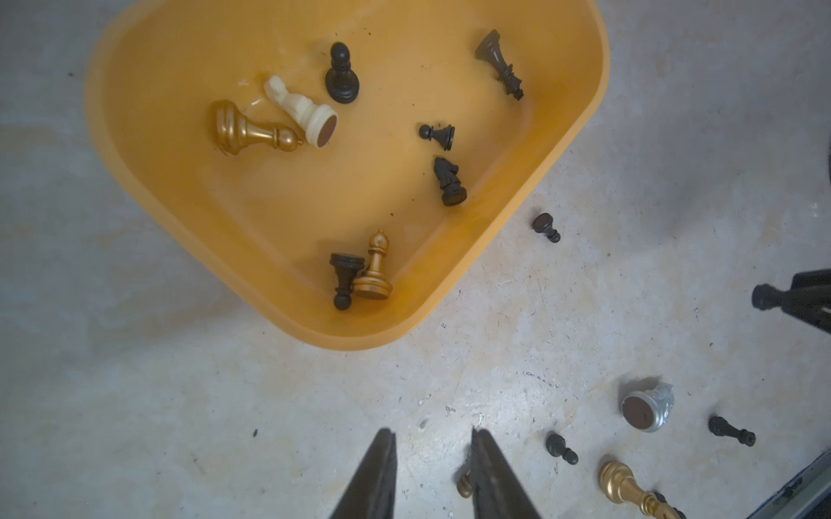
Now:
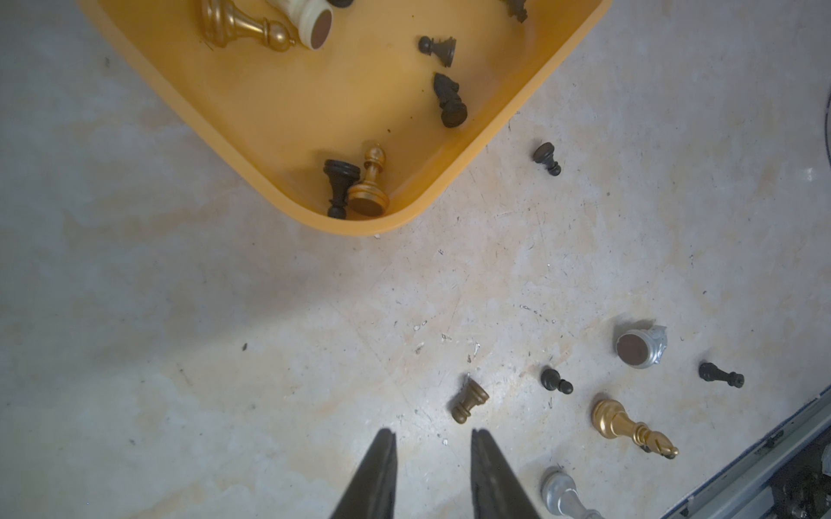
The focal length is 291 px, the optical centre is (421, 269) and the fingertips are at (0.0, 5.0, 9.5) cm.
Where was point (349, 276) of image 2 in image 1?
[355, 356]
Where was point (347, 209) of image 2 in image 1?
[352, 296]
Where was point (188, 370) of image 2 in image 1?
[201, 459]
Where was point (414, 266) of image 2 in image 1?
[418, 342]
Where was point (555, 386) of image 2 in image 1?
[560, 453]
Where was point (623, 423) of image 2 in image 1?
[631, 490]
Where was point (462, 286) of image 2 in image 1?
[465, 357]
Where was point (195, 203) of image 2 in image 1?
[210, 297]
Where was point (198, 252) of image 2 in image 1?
[211, 344]
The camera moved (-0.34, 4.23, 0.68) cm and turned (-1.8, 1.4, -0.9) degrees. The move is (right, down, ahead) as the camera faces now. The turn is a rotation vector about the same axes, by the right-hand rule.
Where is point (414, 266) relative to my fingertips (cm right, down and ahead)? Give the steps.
Match in image 1: (418, 342)
Lens distortion: small, but non-square pixels can throw off triangulation
Depth by eye: about 19.6 cm
Right of the camera = (x - centre x) * depth / focal length = (414 - 421) * 19.6 / 291 = -0.5 cm
Down from the camera = (y - centre y) * depth / focal length = (266 - 269) * 19.6 / 291 = -0.2 cm
Offset = (right, down, depth) - fingertips = (-0.5, -0.2, 19.6) - (0.0, 5.0, 9.5) = (-0.5, -5.2, 10.1) cm
Between the fingers? no
